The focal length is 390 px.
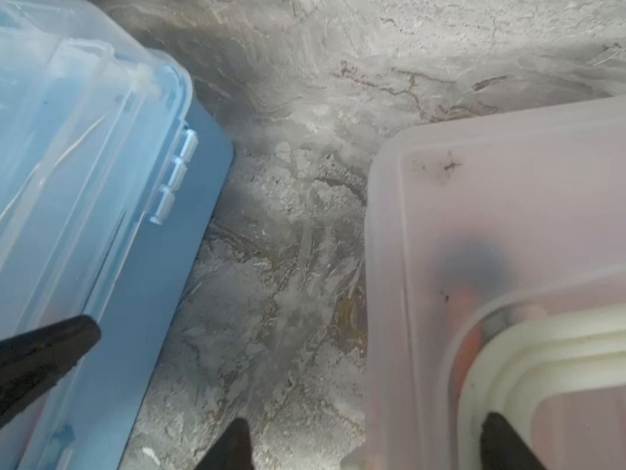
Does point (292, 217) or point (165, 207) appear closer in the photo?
point (165, 207)

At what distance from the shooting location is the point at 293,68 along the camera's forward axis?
0.29 meters

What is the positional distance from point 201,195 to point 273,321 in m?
0.09

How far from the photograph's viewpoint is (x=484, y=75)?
0.24 m

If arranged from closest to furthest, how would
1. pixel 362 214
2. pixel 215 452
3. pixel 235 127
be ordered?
pixel 215 452 < pixel 362 214 < pixel 235 127

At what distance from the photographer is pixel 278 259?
0.25 meters

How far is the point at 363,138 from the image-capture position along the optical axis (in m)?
0.26

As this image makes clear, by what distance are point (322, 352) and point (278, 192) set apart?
0.328 ft

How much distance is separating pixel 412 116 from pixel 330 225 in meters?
0.09

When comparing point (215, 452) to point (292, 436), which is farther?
point (292, 436)

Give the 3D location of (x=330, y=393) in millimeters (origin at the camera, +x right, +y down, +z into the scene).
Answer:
(11, 83, 225)

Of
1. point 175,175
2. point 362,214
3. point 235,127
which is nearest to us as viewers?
point 175,175

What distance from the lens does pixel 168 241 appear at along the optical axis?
0.780 feet

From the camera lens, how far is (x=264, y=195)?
0.27m

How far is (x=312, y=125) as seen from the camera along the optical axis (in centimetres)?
27.0

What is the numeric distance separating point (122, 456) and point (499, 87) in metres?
0.31

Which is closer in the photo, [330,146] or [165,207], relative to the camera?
[165,207]

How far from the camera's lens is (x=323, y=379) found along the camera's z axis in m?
0.23

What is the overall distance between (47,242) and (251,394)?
0.414 ft

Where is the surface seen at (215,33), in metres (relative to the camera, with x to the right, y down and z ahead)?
(-0.074, -0.148, 0.317)

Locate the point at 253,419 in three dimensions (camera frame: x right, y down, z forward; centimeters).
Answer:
(-3.2, 9.8, 23.4)

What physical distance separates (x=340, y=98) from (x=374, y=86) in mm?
25

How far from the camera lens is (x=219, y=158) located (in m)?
0.27
